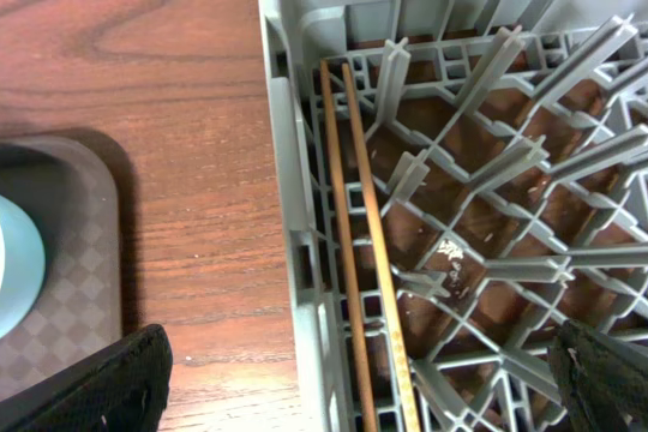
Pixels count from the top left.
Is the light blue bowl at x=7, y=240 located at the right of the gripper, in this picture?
no
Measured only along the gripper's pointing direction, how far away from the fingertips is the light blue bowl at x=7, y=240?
107 mm
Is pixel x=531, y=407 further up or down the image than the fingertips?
down
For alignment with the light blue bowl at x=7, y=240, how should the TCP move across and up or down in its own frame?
185 mm to the left, 26 mm down
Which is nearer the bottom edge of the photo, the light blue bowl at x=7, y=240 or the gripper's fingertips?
the gripper's fingertips
